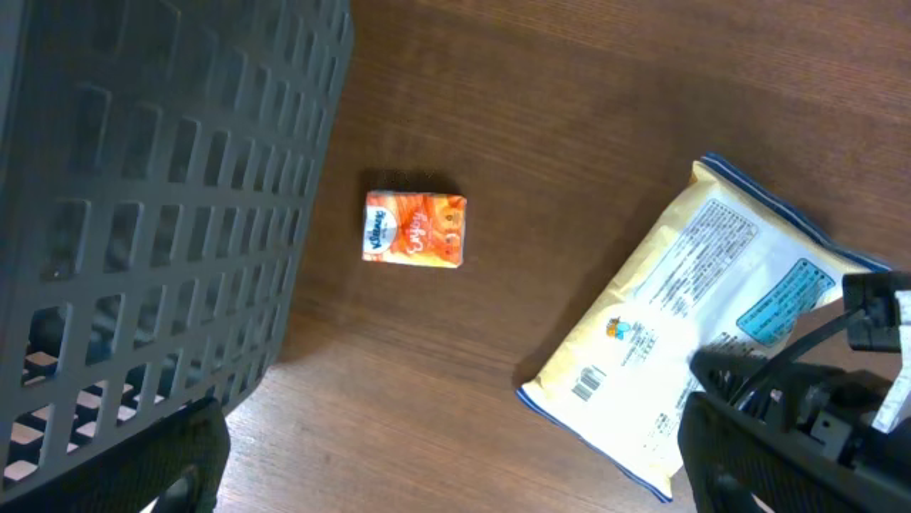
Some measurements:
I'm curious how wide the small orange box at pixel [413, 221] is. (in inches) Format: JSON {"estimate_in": 2.0}
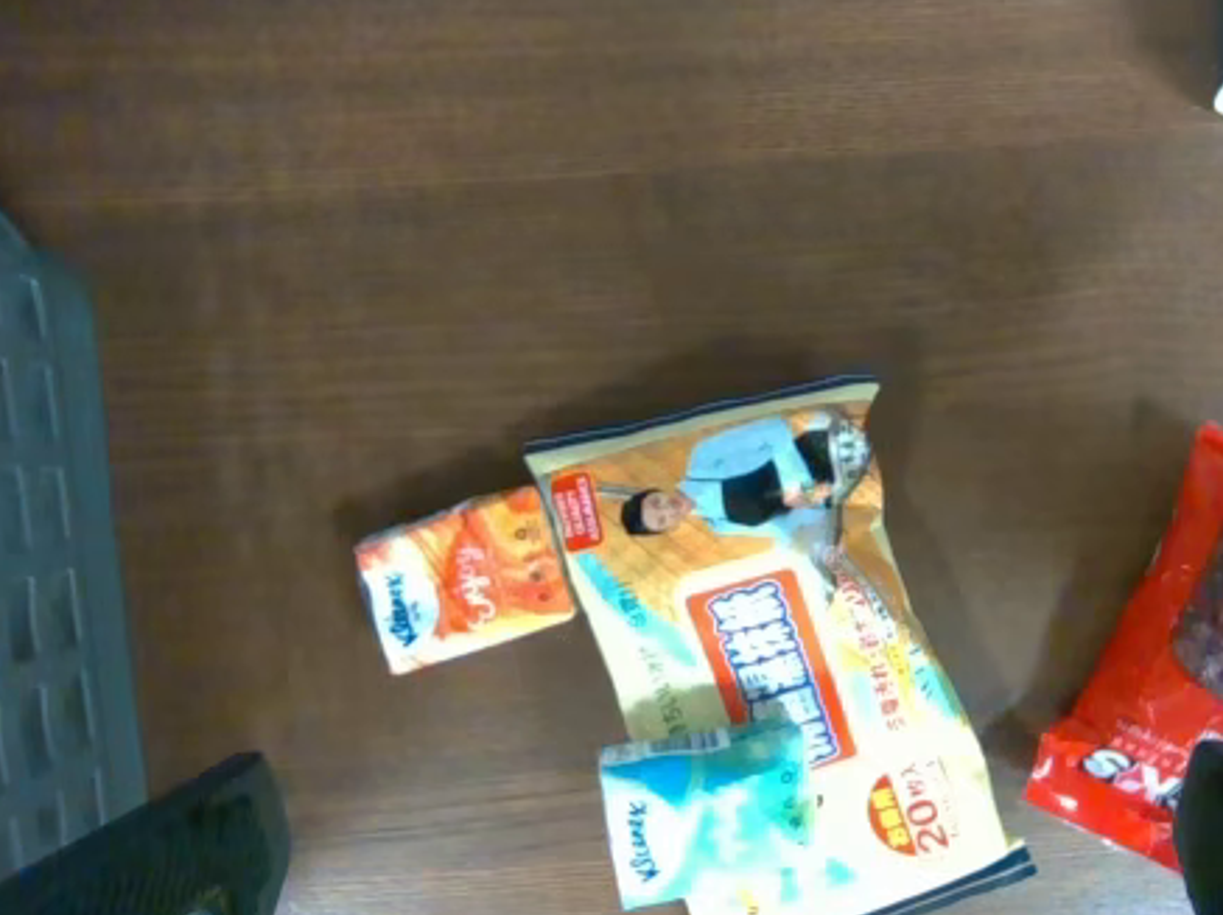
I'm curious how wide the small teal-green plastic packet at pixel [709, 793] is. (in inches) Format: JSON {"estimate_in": 2.1}
